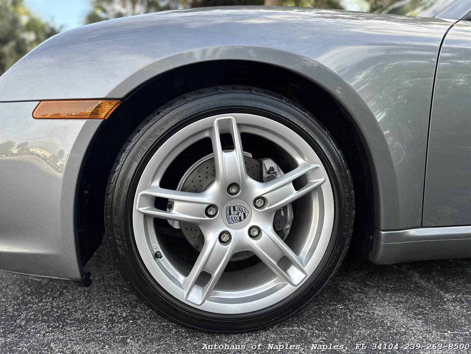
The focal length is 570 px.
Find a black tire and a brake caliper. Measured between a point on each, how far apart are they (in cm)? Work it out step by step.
Black tire: pixel (159, 135), depth ≈ 138.4 cm
Brake caliper: pixel (285, 211), depth ≈ 155.9 cm
Gap in the image plane ≈ 37.8 cm
Depth gap = 155.9 - 138.4 = 17.5 cm
Straight-line distance = sqrt(gap in the image plane^2 + depth gap^2) = sqrt(37.8^2 + 17.5^2) = 41.7 cm
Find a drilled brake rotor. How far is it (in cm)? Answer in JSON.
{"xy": [200, 185], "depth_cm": 150.8}
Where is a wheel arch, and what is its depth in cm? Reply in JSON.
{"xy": [264, 77], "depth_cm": 156.2}
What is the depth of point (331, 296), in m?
1.638
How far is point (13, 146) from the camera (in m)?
1.358
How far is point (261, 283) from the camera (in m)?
1.507
